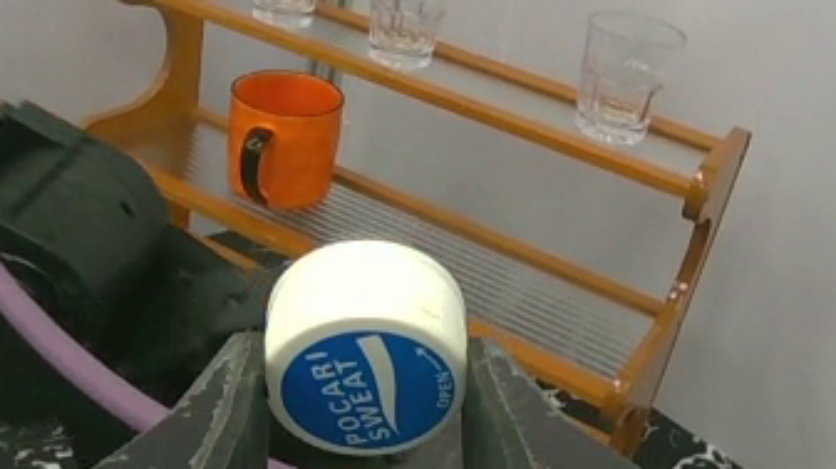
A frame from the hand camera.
Prompt: Does dragging the rack at (596, 336) rightward take it away from the middle of the image?
Response: Yes.

Prompt: If this photo were printed on thin paper and viewed from the front, which side would the rack at (596, 336) be on, right or left?
Response: Right.

Prompt: Which way should the mug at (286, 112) slide to get closer to the centre of the photo, right or left?
Response: Right.

